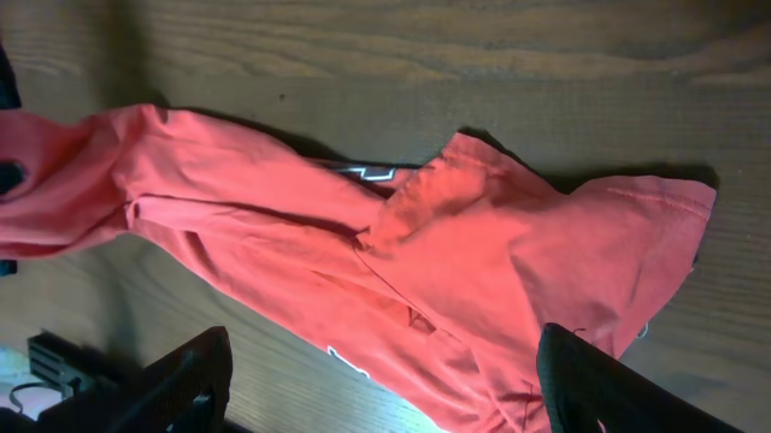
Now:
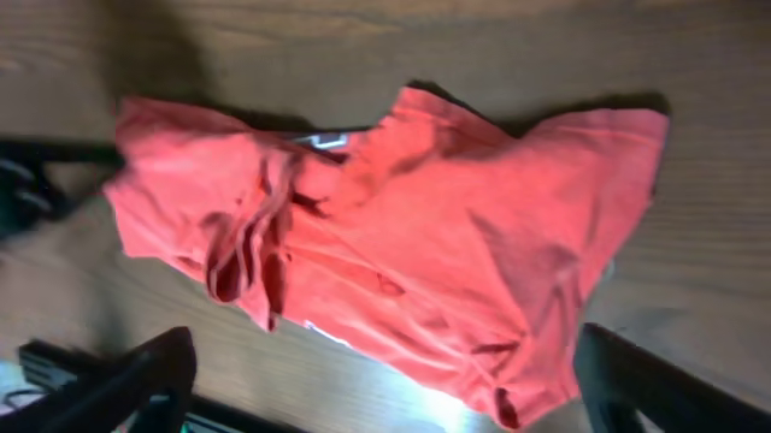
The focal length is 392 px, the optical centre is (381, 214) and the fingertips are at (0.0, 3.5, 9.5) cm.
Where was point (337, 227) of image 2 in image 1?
[374, 260]
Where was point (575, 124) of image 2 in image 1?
[625, 187]
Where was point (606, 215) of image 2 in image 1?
[648, 278]
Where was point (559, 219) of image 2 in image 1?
[603, 277]
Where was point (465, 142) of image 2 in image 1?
[513, 192]
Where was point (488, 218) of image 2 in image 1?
[532, 267]
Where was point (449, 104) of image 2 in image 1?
[499, 153]
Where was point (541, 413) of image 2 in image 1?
out of view
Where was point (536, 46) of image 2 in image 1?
[590, 108]
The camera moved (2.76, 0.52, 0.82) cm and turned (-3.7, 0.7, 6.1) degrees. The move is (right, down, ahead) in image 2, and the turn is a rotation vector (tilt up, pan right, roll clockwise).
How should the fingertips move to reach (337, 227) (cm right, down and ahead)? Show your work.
Same point in image 1: (374, 260)
Lens distortion: small
With the camera's turn undone = (374, 260) rotated by (3.7, -0.7, -6.1) degrees = (373, 235)
Disparity in x = 373 - 337 = 36 px
Pixels from centre = 373 - 381 = -8 px
Depth = (focal length × move right - pixels from centre × move ahead) / disparity = (392 × 2.76 - (-8) × 0.82) / 36 = (1081.92 - (-6.56)) / 36 = 1088.48 / 36 = 30.2 cm
Right of the camera = (x - centre x) × depth / focal length = (337 - 381) × 30.2 / 392 = -3.4 cm
Down from the camera = (y - centre y) × depth / focal length = (227 - 214) × 30.2 / 392 = 1.0 cm
Offset = (right, down, depth) - fingertips = (-3.4, 1.0, 30.2) - (0.0, 3.5, 9.5) = (-3.4, -2.5, 20.7) cm
Between the fingers? no
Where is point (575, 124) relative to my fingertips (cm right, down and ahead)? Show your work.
Same point in image 1: (625, 187)
Lens distortion: small
With the camera's turn undone = (625, 187) rotated by (3.7, -0.7, -6.1) degrees = (615, 136)
Disparity in x = 615 - 575 = 40 px
Pixels from centre = 615 - 381 = 234 px
Depth = (focal length × move right - pixels from centre × move ahead) / disparity = (392 × 2.76 - 234 × 0.82) / 40 = (1081.92 - 191.88) / 40 = 890.04 / 40 = 22.3 cm
Right of the camera = (x - centre x) × depth / focal length = (575 - 381) × 22.3 / 392 = 11.0 cm
Down from the camera = (y - centre y) × depth / focal length = (124 - 214) × 22.3 / 392 = -5.1 cm
Offset = (right, down, depth) - fingertips = (11.0, -5.1, 22.3) - (0.0, 3.5, 9.5) = (11.0, -8.6, 12.8) cm
Between the fingers? no
